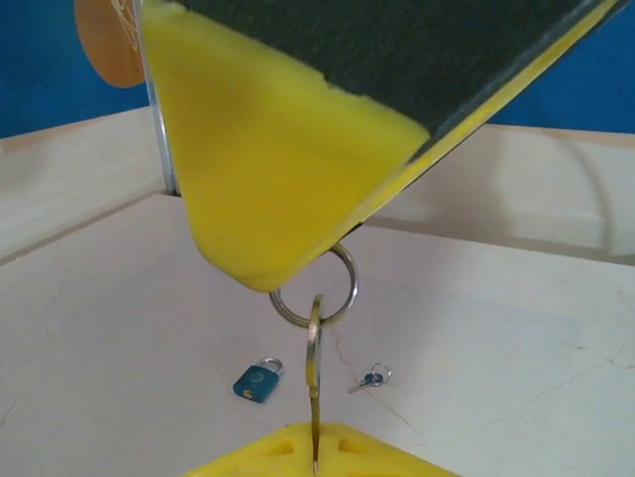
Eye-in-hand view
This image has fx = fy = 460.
Prompt: How far should the jaws open to grab the small blue padlock, in metres? Just the number.
Response: 0.025

